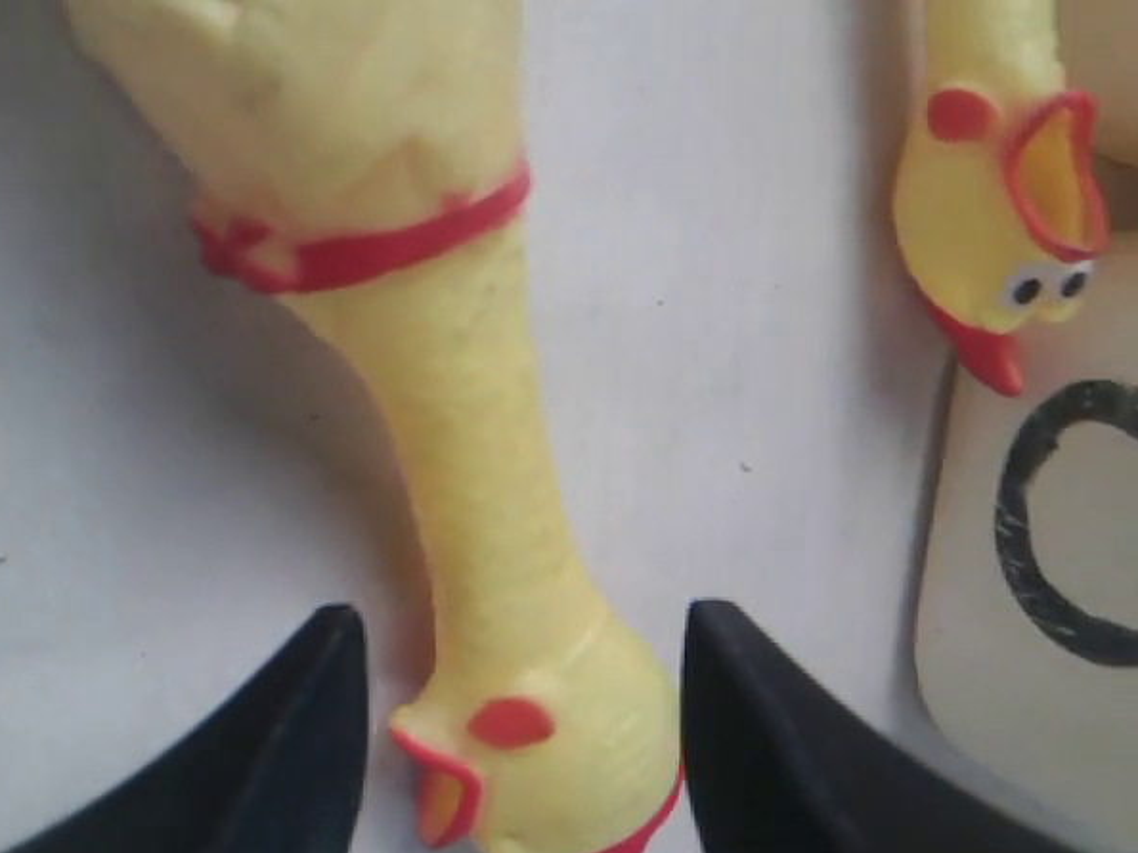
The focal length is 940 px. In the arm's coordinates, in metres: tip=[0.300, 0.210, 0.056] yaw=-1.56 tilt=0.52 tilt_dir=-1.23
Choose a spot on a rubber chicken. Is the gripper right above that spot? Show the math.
Rubber chicken: at (999, 205)
Going straight down, the gripper lands at: (337, 514)
Gap right in the picture ≈ 0.141 m
Gap up in the picture ≈ 0.062 m
Picture right, in the arm's axes = (cos(yaw), sin(yaw)) = (cos(-1.56), sin(-1.56)) = (0.011, -1.000)
Picture up, in the arm's axes = (-sin(yaw), cos(yaw)) = (1.000, 0.011)
Move = gap right × picture right + gap up × picture up = 0.141 × (0.011, -1.000) + 0.062 × (1.000, 0.011) = (0.064, -0.140) m
Goal = tip + move = (0.300, 0.210) + (0.064, -0.140) = (0.364, 0.070) m
Length of the move = √(0.064² + (-0.140)²) = 0.154 m
Lined up (within 0.02 m)? 0.154 ≥ 0.02, so no
